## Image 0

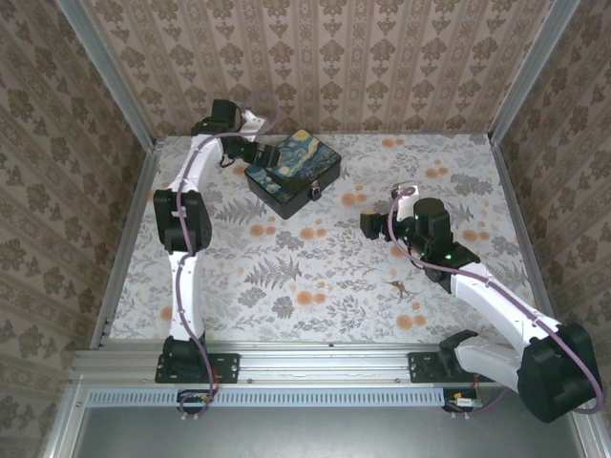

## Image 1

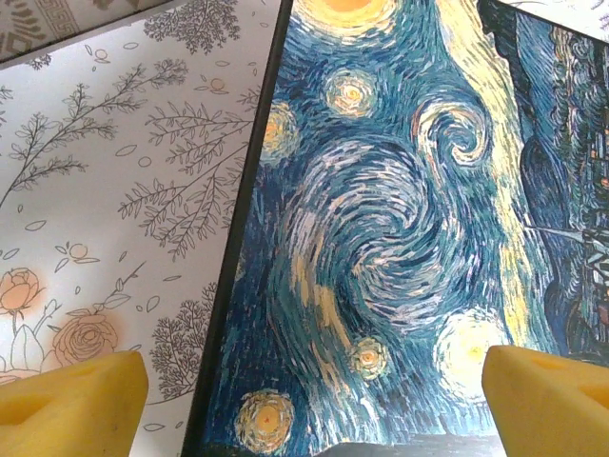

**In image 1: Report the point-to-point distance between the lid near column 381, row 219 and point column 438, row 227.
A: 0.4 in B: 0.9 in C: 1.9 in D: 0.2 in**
B

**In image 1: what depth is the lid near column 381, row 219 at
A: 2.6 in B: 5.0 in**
B

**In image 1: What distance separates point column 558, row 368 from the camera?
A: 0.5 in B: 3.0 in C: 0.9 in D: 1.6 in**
B

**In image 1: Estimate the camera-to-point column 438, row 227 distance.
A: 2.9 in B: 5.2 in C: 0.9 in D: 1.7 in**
B

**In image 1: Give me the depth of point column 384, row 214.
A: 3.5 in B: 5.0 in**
B

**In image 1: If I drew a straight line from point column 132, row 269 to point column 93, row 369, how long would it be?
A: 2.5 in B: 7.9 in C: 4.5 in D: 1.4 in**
C

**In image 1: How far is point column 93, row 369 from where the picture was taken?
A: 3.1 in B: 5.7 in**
A

